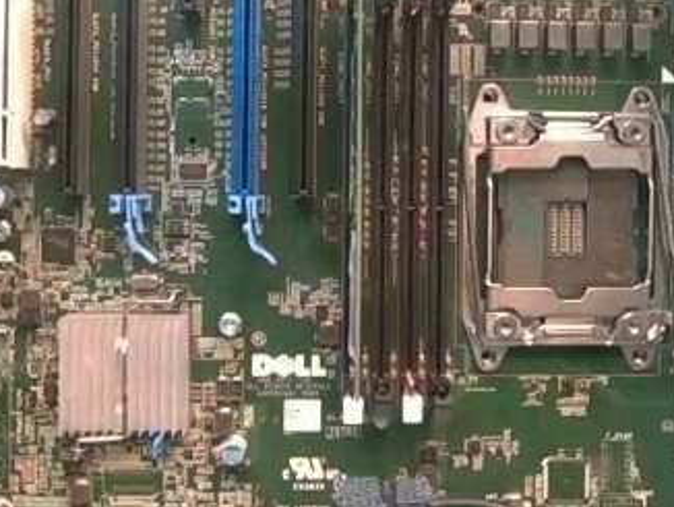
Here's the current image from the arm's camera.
From where this photo was taken, how far away is the spot at pixel (596, 168)? (Unit: mm)
292 millimetres.
Estimate the real-world distance between the spot at pixel (100, 319) and the socket seen at (559, 230). (Unit: mm)
166 millimetres.
I'd like the distance from the camera to the socket seen at (559, 230). (Unit: mm)
295 millimetres.
